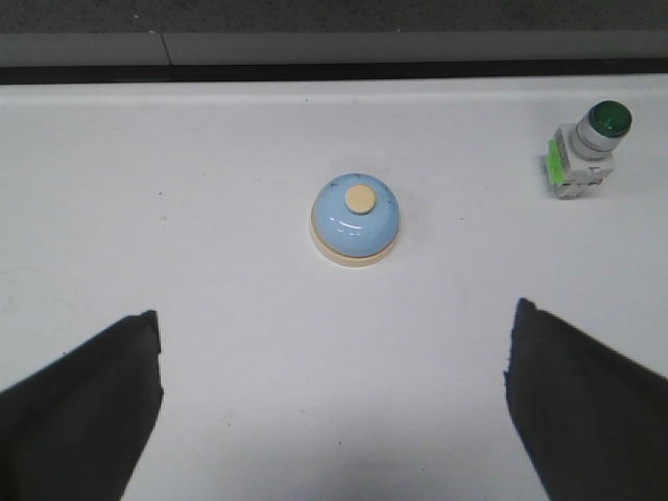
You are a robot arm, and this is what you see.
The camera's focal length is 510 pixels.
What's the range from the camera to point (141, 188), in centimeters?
The depth is 36.5 centimeters.
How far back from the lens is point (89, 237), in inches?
I'd estimate 13.7 inches.
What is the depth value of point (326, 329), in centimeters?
The depth is 33.4 centimeters.
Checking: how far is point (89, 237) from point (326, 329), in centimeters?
Roughly 17.1 centimeters in a straight line.
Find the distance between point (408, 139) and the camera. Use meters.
That's 0.398 meters.
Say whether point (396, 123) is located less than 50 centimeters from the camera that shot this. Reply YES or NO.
YES
